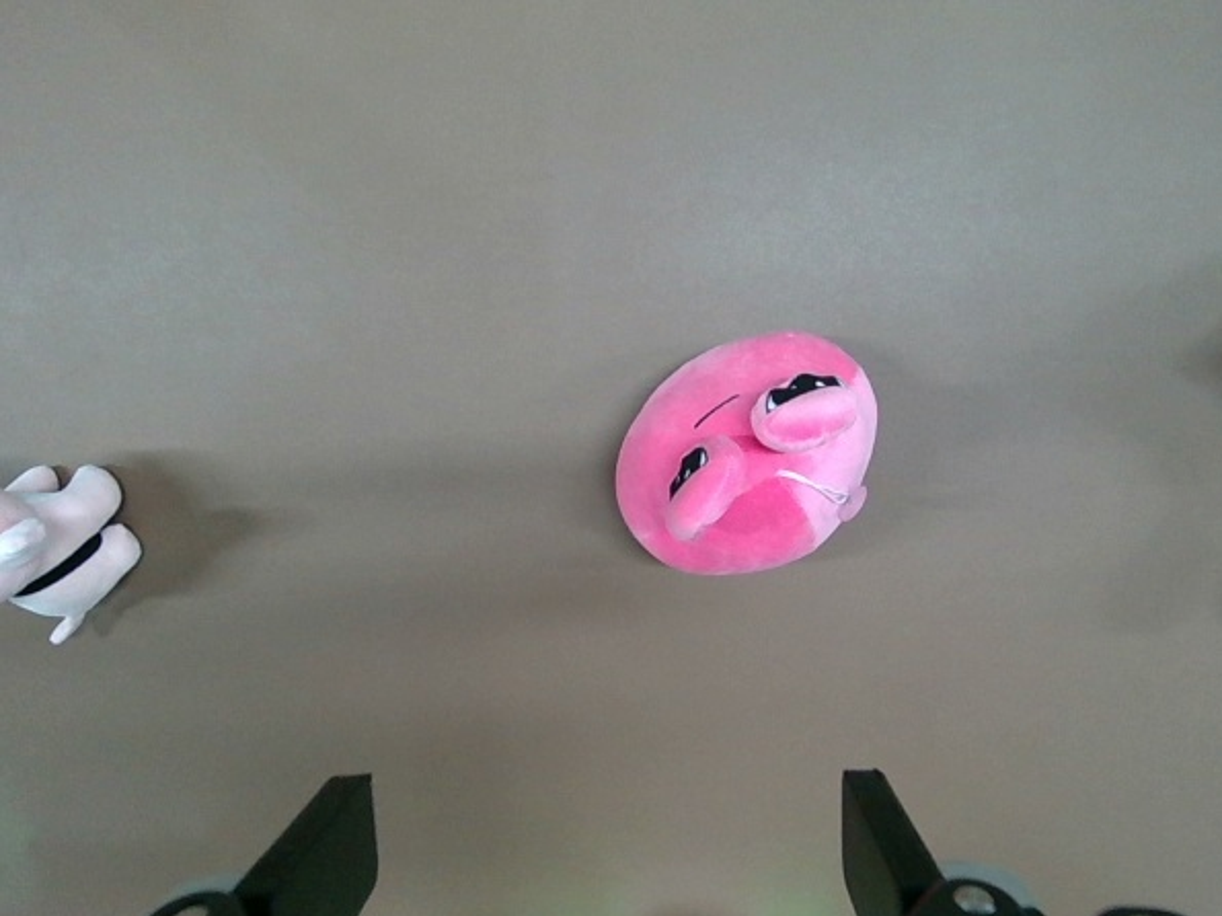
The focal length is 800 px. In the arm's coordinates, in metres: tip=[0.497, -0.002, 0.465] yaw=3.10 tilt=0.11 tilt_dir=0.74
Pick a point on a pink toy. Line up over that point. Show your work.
Pink toy: at (746, 452)
Spot straight below the gripper: (678, 500)
Gap right in the image: about 0.038 m
Gap up in the image: about 0.026 m
Image right, in the arm's axes = (cos(yaw), sin(yaw)) = (cos(3.10), sin(3.10)) = (-0.999, 0.042)
Image up, in the arm's axes = (-sin(yaw), cos(yaw)) = (-0.042, -0.999)
Move = gap right * image right + gap up * image up = 0.038 * (-0.999, 0.042) + 0.026 * (-0.042, -0.999) = (-0.039, -0.024) m
Target = tip + move = (0.497, -0.002) + (-0.039, -0.024) = (0.458, -0.026) m
Length of the move = sqrt((-0.039)^2 + (-0.024)^2) = 0.046 m
Lined up to begin with (within 0.02 m)? 0.046 >= 0.02, so no
